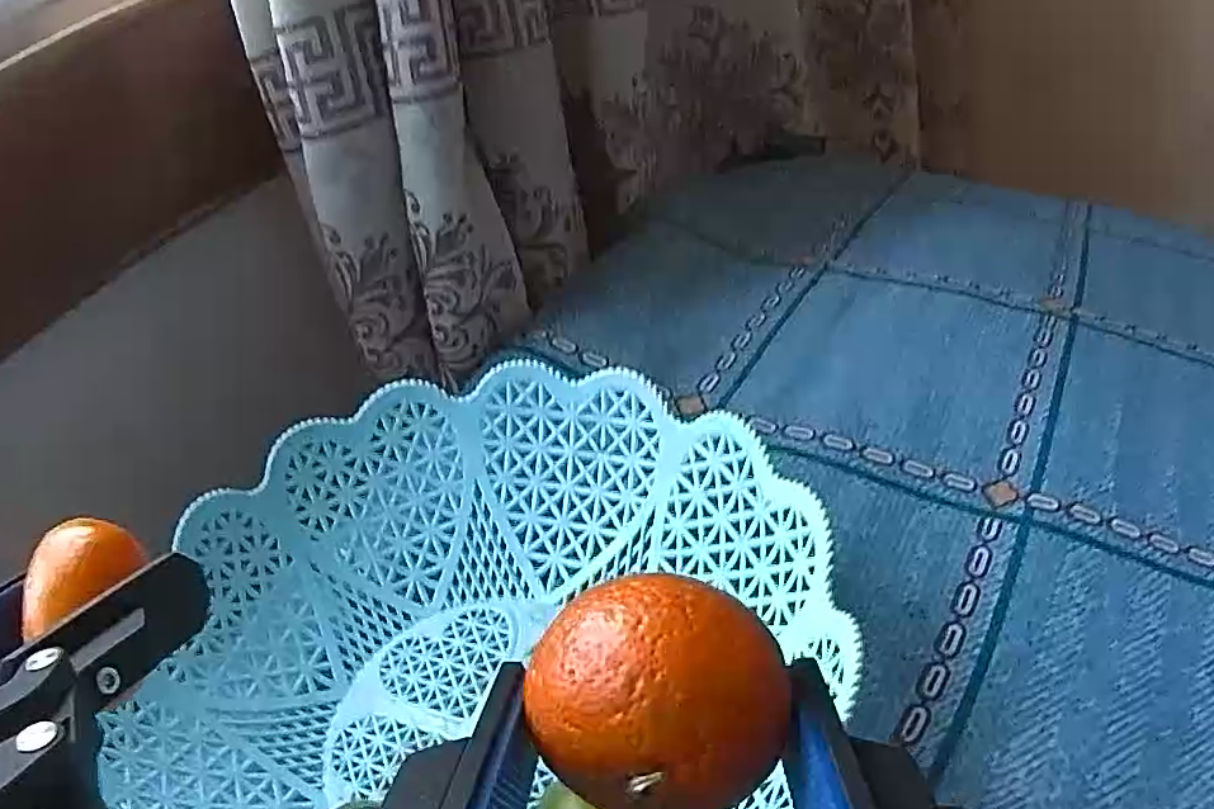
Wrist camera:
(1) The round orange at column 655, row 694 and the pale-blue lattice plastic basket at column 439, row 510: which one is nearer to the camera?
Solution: the round orange
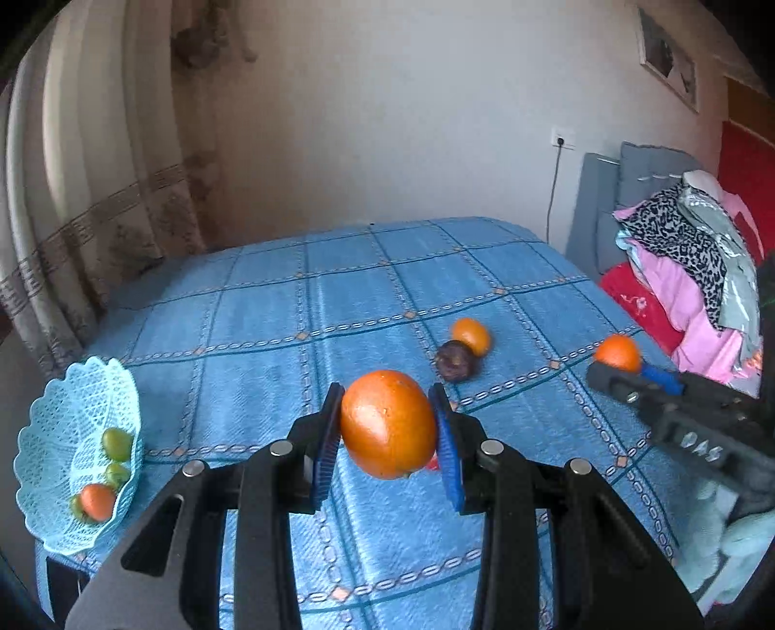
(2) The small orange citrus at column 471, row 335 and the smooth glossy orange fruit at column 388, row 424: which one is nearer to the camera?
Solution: the smooth glossy orange fruit
